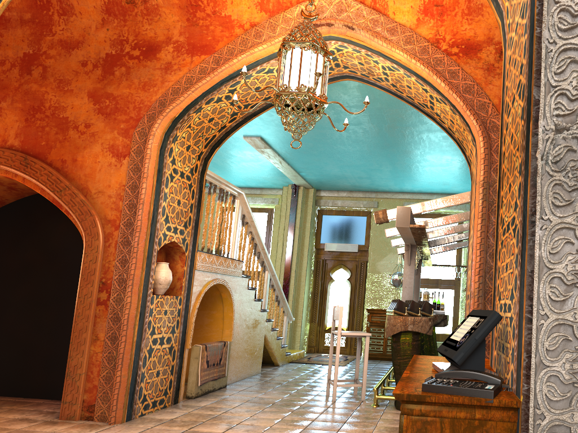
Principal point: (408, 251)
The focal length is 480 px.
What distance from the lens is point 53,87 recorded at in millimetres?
5574

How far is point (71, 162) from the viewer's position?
5.44 meters

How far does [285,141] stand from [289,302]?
464cm

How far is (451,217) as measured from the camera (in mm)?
7611

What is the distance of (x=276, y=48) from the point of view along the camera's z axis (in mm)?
5413

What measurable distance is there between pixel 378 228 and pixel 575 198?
11418 mm

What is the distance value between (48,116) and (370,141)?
500 cm

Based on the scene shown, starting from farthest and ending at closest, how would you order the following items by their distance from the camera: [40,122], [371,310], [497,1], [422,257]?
[371,310] → [422,257] → [40,122] → [497,1]

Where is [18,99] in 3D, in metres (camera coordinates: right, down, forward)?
(-4.52, -1.76, 5.59)

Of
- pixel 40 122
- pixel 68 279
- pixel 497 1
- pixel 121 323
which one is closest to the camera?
pixel 497 1

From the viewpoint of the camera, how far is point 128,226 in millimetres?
5275

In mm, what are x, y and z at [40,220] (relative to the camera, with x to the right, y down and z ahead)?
(-4754, -401, 6260)

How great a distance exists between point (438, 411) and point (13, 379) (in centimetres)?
664

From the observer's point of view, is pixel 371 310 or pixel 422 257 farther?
pixel 371 310

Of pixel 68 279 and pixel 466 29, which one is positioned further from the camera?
pixel 68 279

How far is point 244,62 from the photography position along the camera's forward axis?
542 centimetres

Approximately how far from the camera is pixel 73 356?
5133 millimetres

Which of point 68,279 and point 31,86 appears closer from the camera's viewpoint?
point 31,86

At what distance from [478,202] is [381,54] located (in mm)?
2070

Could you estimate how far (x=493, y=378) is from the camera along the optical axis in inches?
75.4

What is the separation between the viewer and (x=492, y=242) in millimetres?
4953

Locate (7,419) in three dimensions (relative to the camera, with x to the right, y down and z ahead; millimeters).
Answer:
(-4071, 1745, 4963)

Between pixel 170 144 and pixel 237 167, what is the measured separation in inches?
233
